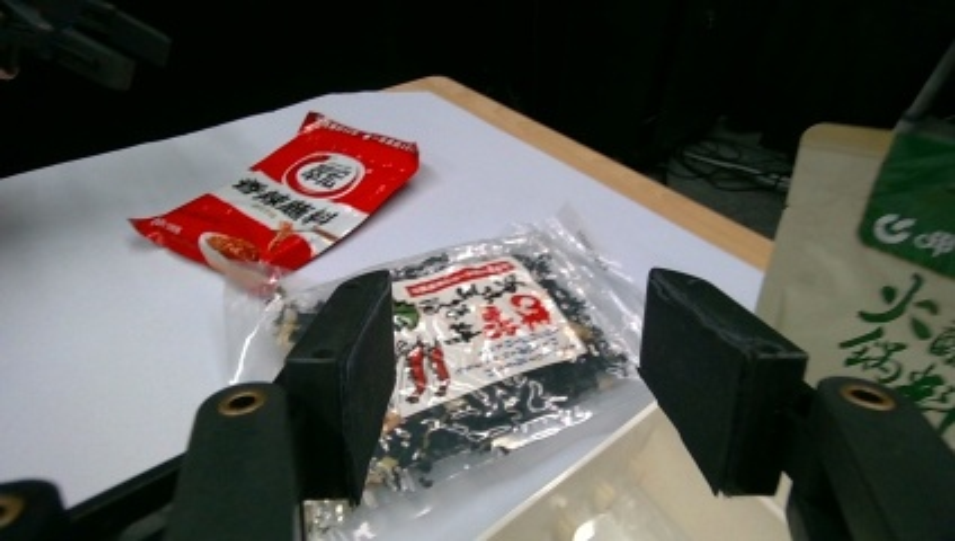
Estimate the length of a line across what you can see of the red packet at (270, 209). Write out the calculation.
Real size ~ 21.5 cm
Endpoints: (189, 258), (393, 137)
Size in pixels = sqrt((393 - 189)**2 + (258 - 137)**2) = 237 px
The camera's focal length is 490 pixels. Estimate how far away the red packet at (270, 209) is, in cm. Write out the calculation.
Depth = focal length * real size / size in pixels = 490 * 21.5 / 237 = 44.5 cm
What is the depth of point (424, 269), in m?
0.35
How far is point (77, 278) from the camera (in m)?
0.37
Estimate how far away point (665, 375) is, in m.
0.09
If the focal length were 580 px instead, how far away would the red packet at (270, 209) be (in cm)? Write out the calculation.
Depth = focal length * real size / size in pixels = 580 * 21.5 / 237 = 52.6 cm
